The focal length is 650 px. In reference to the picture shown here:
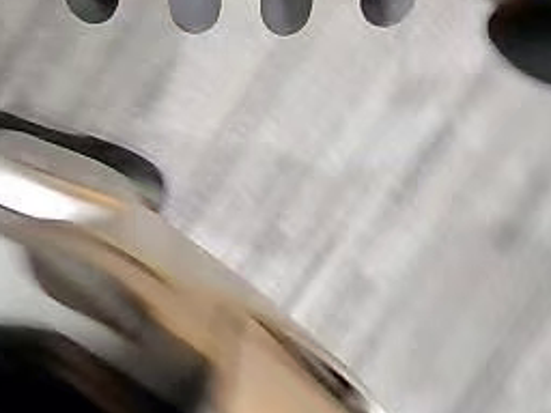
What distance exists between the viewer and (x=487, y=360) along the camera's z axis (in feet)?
2.289

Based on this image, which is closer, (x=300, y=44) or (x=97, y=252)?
(x=97, y=252)

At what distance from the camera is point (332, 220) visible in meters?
0.623

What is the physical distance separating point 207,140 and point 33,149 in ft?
0.493

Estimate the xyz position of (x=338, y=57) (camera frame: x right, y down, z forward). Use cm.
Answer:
(5.8, -13.6, 58.3)

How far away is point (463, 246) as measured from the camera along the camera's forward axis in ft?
2.165

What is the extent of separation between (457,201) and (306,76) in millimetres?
193

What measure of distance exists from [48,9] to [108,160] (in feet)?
0.451

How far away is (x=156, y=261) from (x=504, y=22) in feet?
0.658

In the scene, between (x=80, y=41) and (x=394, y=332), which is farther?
(x=394, y=332)

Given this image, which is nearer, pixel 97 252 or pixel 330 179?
pixel 97 252

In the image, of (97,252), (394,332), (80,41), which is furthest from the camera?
(394,332)

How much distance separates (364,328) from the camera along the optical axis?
658mm

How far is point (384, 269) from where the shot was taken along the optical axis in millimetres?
648

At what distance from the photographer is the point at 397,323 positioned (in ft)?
2.183

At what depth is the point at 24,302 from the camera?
0.199m

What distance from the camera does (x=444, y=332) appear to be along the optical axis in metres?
0.679

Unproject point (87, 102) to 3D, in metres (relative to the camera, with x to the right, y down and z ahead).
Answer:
(-0.161, -0.090, 0.548)

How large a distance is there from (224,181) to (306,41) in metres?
0.145

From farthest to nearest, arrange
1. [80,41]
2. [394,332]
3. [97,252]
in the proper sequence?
[394,332] → [80,41] → [97,252]

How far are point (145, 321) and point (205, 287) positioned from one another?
0.166 feet

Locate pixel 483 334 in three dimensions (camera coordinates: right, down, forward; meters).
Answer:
(0.205, 0.123, 0.689)

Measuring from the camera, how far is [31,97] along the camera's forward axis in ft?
1.765
